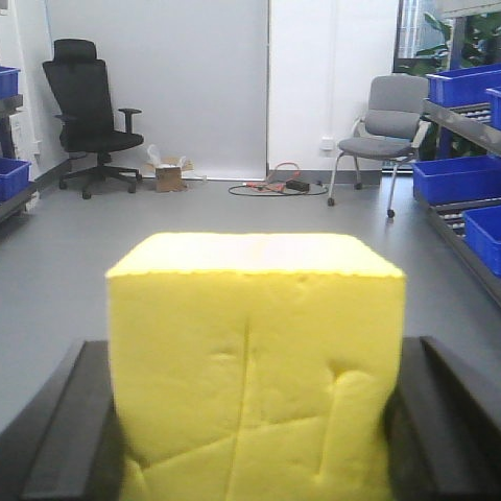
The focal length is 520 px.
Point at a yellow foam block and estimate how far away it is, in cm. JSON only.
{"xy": [258, 346], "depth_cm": 8.2}
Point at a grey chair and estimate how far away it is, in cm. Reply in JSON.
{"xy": [378, 119], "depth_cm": 365.0}
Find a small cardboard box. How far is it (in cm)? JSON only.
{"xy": [167, 177], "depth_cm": 382.0}
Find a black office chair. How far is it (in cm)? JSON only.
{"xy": [91, 110], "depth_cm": 379.8}
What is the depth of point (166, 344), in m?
0.082
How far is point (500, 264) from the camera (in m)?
1.955
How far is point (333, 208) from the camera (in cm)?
348.6
